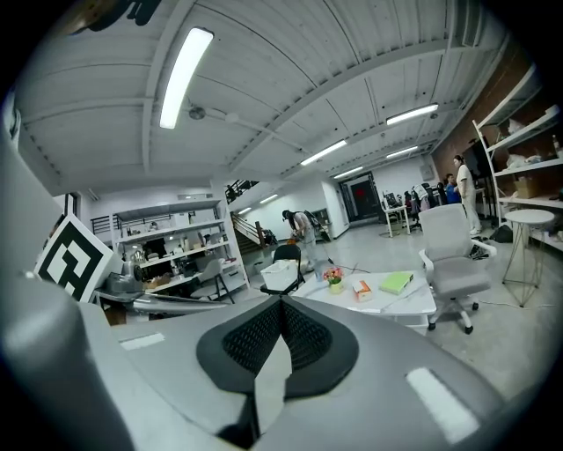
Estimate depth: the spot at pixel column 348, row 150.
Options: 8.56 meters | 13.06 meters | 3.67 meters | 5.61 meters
3.67 meters
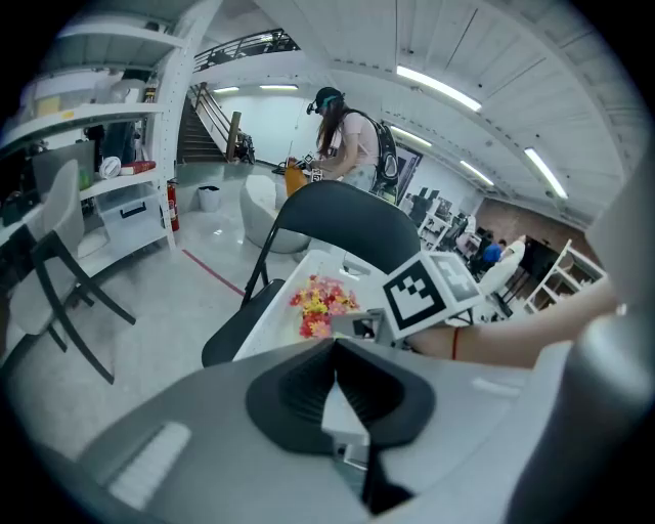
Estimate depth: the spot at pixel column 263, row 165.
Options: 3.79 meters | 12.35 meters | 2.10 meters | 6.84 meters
3.79 meters
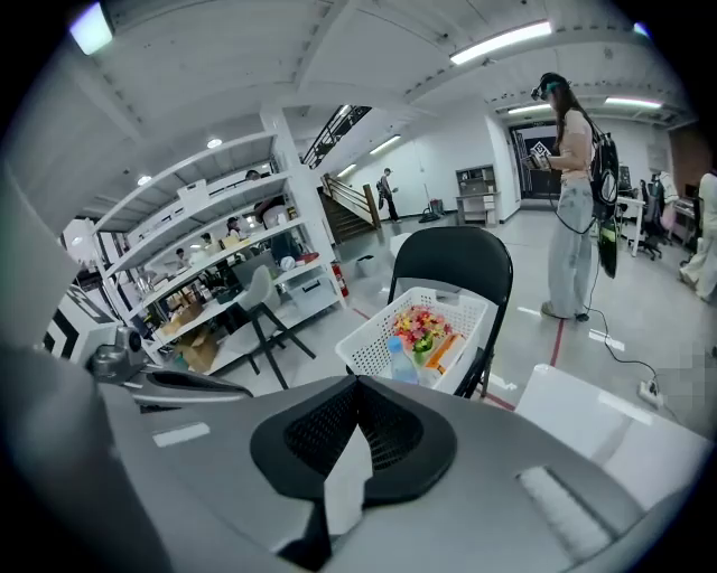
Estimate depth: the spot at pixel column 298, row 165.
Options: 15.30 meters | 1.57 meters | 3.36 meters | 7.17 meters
1.57 meters
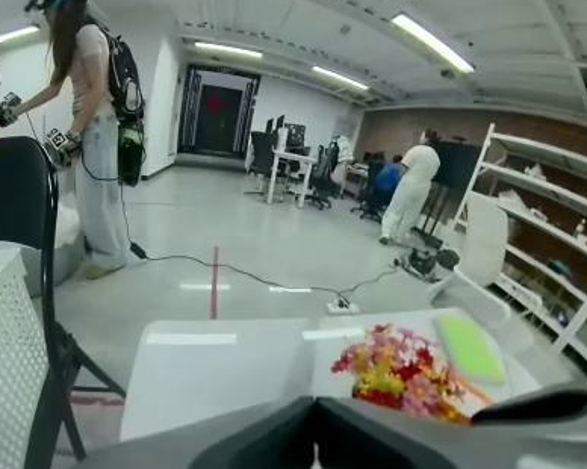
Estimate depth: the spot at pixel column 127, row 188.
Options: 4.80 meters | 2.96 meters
2.96 meters
